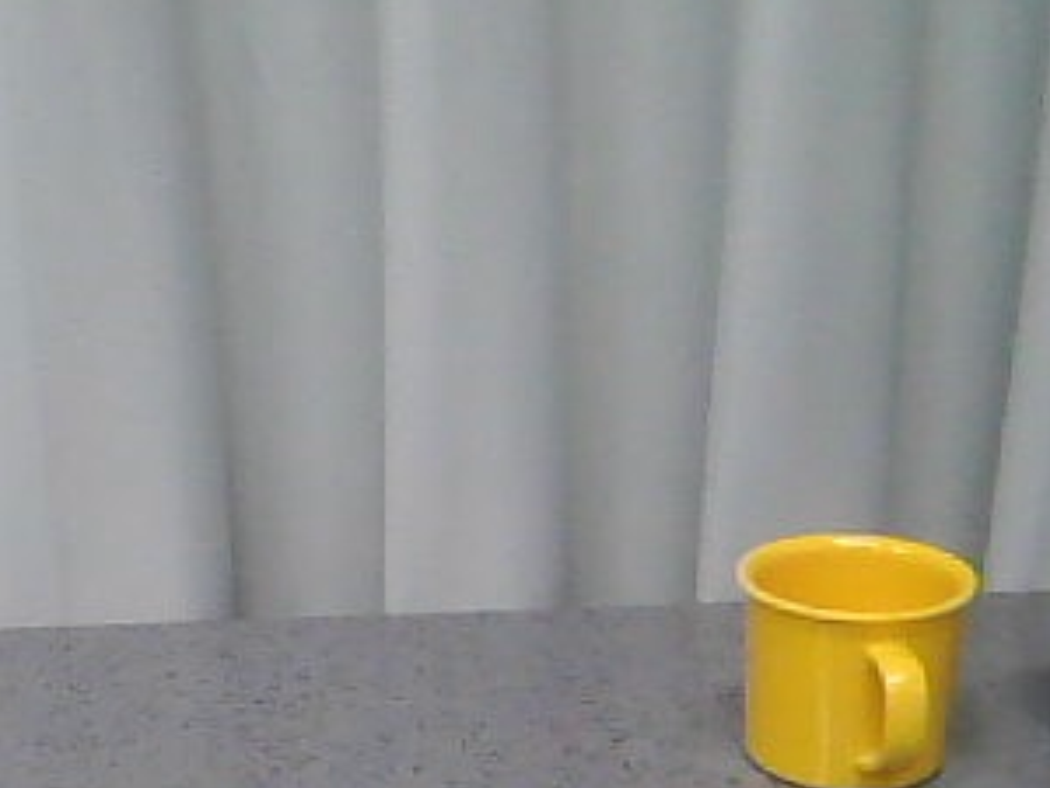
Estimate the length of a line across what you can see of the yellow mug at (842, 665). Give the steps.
True size ≈ 6.8 cm
Edge pixels: (747, 665), (957, 665)
Apparent size = 957 - 747 = 210 px
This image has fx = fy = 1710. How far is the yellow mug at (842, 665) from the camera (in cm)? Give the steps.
Depth = focal length * true size / apparent size = 1710 * 6.8 / 210 = 55.4 cm
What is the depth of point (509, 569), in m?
0.739
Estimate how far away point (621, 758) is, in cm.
61.3
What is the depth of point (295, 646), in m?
0.720
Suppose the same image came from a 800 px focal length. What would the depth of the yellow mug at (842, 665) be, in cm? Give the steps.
Depth = focal length * true size / apparent size = 800 * 6.8 / 210 = 25.9 cm
